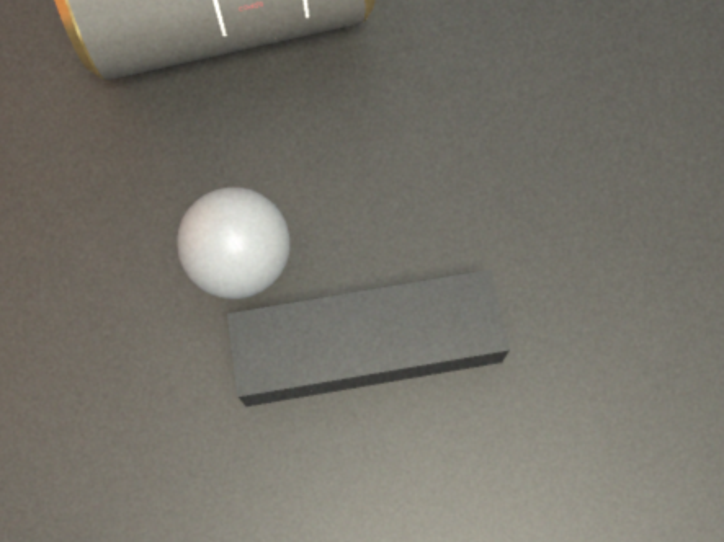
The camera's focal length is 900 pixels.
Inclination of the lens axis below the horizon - 72 deg
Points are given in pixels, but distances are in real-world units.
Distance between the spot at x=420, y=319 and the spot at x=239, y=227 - 69 mm
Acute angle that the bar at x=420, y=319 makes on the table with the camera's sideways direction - 10 deg
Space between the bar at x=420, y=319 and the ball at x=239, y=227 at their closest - 6 mm
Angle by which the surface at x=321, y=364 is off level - 0 deg
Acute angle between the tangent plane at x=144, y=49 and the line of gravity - 3 deg
